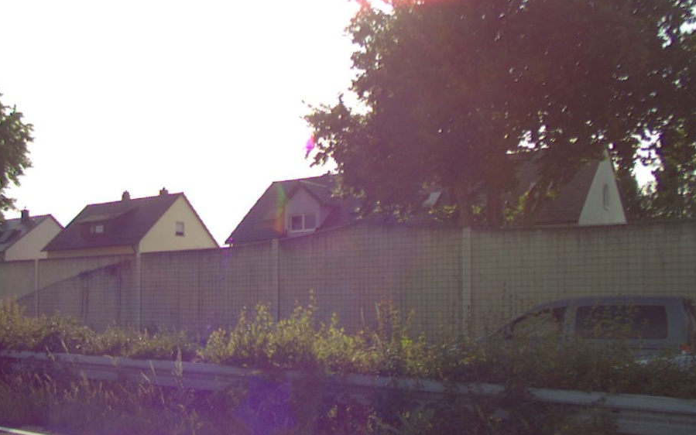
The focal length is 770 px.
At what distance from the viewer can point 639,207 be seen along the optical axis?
66.1 m

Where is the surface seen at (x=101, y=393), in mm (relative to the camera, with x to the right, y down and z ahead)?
(-2994, 2082, 8952)

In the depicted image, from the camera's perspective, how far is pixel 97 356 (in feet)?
31.2

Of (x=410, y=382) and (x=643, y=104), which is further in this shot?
(x=643, y=104)

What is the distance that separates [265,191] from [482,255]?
119ft

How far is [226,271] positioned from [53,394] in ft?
48.4

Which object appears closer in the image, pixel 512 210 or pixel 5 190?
pixel 512 210

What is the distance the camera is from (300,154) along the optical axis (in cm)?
2491

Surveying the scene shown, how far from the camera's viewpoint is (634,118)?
2286 centimetres

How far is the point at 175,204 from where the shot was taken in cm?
5983

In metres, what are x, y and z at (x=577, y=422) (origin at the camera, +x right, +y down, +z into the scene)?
(1.78, 1.59, 6.42)

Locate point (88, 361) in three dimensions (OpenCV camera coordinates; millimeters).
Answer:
(-3337, 1790, 9511)

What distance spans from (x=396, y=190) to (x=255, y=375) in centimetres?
1607

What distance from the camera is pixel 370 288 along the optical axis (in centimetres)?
2149

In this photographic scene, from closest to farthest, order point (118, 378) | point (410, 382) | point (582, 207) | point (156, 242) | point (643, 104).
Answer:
point (410, 382) → point (118, 378) → point (643, 104) → point (582, 207) → point (156, 242)

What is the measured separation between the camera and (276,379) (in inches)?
309

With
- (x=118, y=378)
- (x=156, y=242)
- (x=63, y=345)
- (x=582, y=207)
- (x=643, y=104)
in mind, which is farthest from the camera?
(x=156, y=242)

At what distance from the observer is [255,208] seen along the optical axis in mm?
53557

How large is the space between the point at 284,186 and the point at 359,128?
30.4 metres

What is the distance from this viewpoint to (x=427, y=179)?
2362 cm

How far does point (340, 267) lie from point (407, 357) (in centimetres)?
1482

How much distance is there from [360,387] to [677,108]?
17.6m

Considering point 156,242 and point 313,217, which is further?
point 156,242
